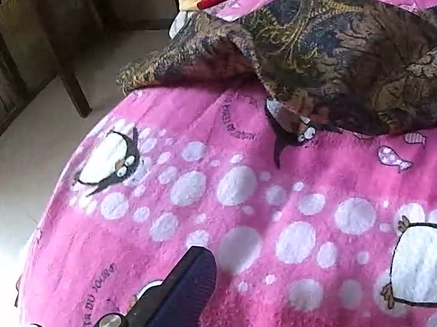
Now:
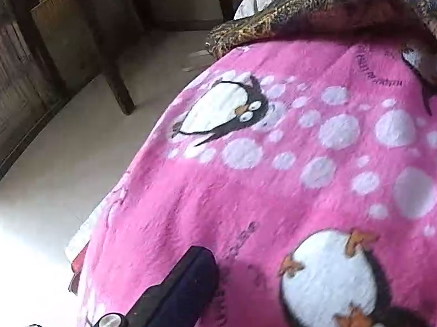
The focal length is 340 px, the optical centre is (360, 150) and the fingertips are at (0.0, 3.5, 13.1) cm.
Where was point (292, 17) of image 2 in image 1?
[168, 69]
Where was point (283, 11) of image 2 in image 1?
[162, 63]
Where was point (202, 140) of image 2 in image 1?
[91, 192]
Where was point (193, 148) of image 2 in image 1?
[85, 198]
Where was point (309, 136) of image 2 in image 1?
[163, 192]
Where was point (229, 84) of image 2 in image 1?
[117, 135]
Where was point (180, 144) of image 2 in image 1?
[77, 193]
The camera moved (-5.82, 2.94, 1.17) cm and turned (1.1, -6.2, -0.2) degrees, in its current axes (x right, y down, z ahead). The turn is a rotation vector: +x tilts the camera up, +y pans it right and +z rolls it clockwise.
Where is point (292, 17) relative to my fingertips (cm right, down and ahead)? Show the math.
In image 1: (168, 69)
Lens distortion: too large to triangulate
Estimated depth ≈ 18.2 cm
Right of the camera ≈ -3.9 cm
Down from the camera ≈ -7.7 cm
From the fingertips = (right, down, depth) − fingertips = (-3.9, -7.7, 18.2) − (0.0, 3.5, 13.1) = (-3.9, -11.2, 5.1) cm
Would the fingertips close on that exact spot? no
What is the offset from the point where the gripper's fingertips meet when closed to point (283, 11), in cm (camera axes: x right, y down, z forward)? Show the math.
In image 1: (162, 63)
Lens distortion: too large to triangulate
Estimated depth ≈ 18.2 cm
Right of the camera ≈ -4.4 cm
Down from the camera ≈ -8.1 cm
From the fingertips = (right, down, depth) − fingertips = (-4.4, -8.1, 18.2) − (0.0, 3.5, 13.1) = (-4.4, -11.6, 5.1) cm
Would the fingertips close on that exact spot? no
